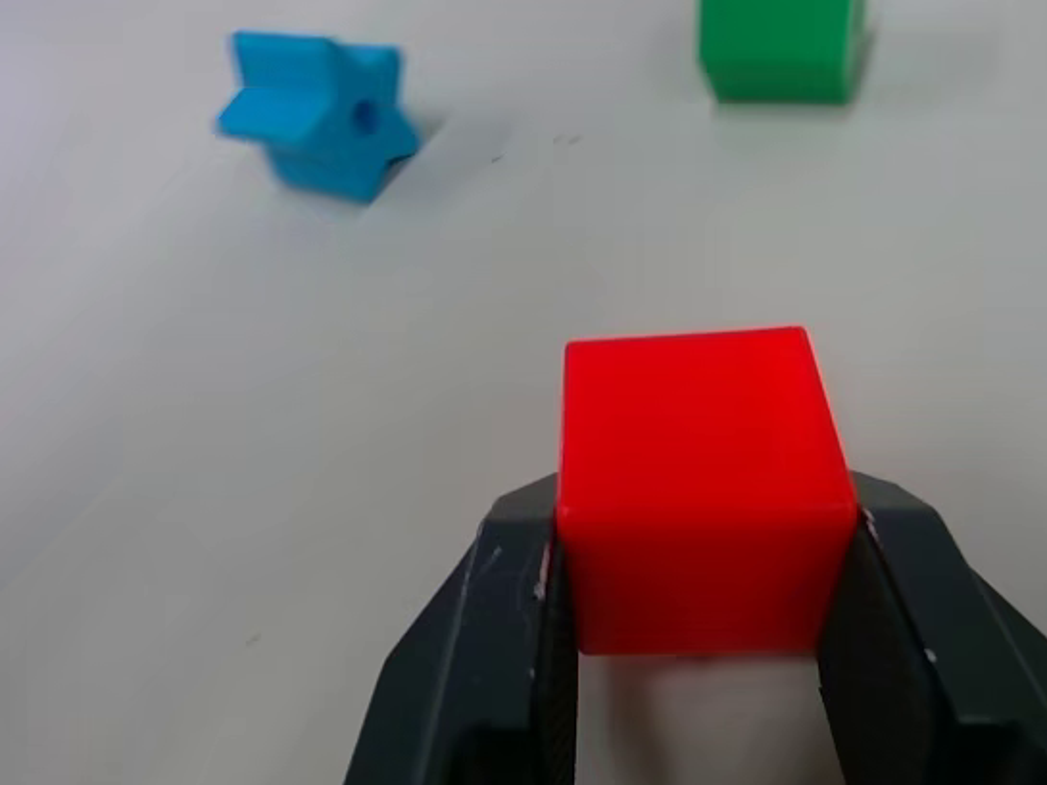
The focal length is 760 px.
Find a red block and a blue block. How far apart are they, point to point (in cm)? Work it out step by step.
Red block: at (706, 517), depth ≈ 7.3 cm
Blue block: at (317, 96), depth ≈ 15.9 cm
Difference in the image plane ≈ 10.7 cm
Depth difference = 15.9 − 7.3 = 8.6 cm
Distance = √(difference in the image plane² + depth difference²) = √(10.7² + 8.6²) = 13.7 cm
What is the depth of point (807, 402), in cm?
8.3
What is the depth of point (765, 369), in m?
0.086
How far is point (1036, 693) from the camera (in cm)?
6.0
